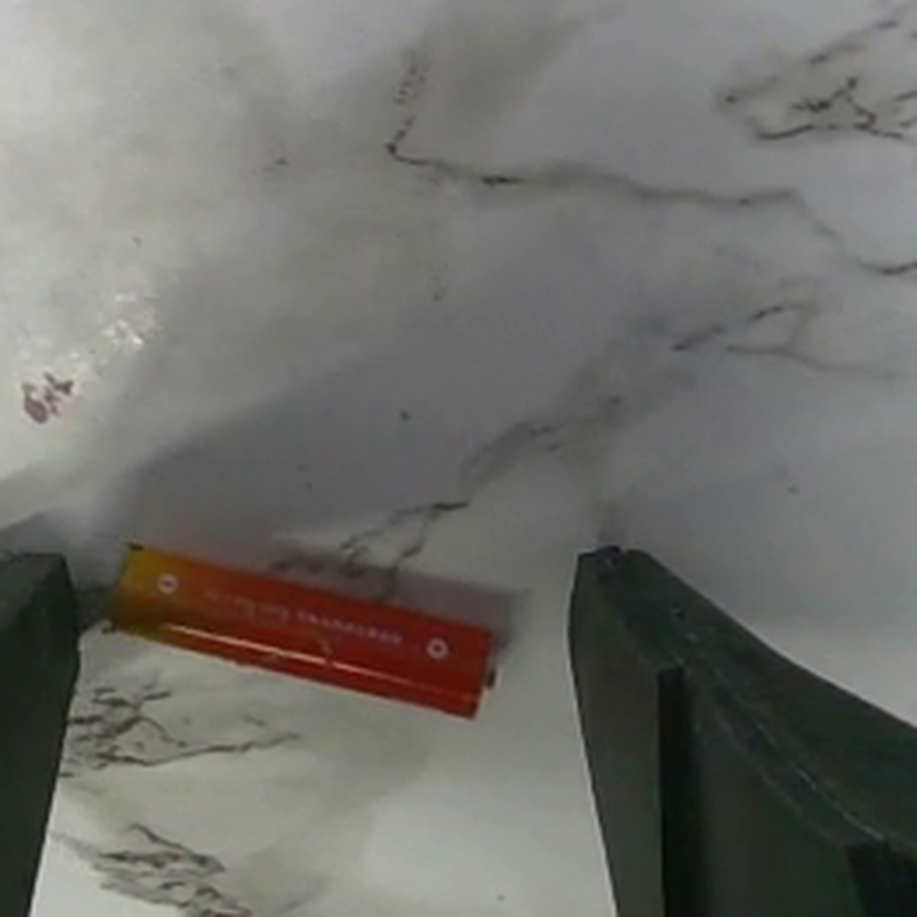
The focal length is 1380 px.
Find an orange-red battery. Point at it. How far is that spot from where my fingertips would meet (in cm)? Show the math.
Where the fingertips would meet: at (320, 588), depth ≈ 14.9 cm
Orange-red battery: at (393, 652), depth ≈ 15.7 cm
Forward = object depth − fingertip depth = 15.7 − 14.9 = 0.8 cm
Right of the fingertips ≈ 0.8 cm
Down from the fingertips ≈ 0.8 cm
Straight-line distance = √(forward² + right² + down²) = √(0.8² + 0.8² + 0.8²) = 1.4 cm
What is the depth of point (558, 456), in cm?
14.5
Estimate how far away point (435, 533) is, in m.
0.153
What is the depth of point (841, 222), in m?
0.128
